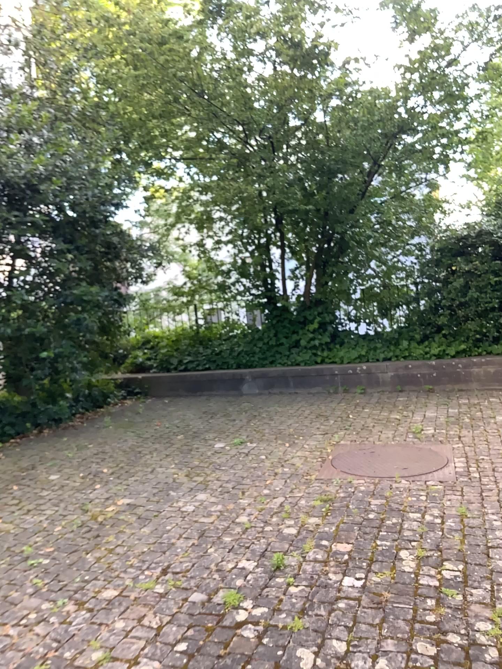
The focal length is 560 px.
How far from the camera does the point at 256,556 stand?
2736mm

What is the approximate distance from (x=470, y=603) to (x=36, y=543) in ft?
7.18

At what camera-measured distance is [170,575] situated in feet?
8.56

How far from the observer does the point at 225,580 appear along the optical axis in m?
2.53

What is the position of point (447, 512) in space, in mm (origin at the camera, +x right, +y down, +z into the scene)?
(1081, 1015, 3080)

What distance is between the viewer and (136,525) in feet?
10.6

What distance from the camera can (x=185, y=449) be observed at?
486cm

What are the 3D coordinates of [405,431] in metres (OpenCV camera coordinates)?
(1.35, 0.90, 4.88)

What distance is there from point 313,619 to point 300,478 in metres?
1.71

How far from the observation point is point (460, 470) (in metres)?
3.72

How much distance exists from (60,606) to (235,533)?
3.20 feet

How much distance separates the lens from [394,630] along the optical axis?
6.83 feet

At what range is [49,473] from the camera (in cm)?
434

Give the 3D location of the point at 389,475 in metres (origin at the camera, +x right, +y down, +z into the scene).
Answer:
(0.94, 0.99, 3.76)

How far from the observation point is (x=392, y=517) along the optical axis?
10.1 ft
